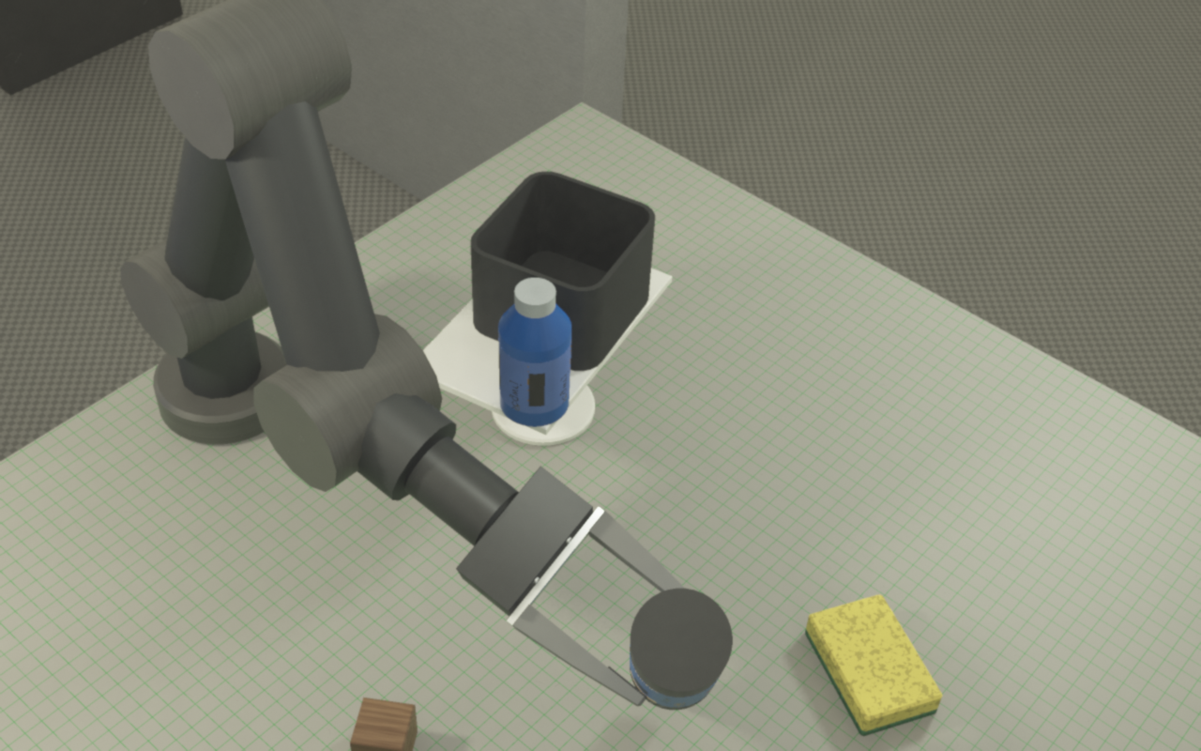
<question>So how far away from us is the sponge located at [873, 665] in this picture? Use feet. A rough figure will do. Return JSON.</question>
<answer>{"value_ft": 4}</answer>
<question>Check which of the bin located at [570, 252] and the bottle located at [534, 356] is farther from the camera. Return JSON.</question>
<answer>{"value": "bin"}</answer>
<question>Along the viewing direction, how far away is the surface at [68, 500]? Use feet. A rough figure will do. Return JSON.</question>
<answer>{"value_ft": 4}</answer>
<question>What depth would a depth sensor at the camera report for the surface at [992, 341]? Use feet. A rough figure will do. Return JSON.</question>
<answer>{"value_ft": 5}</answer>
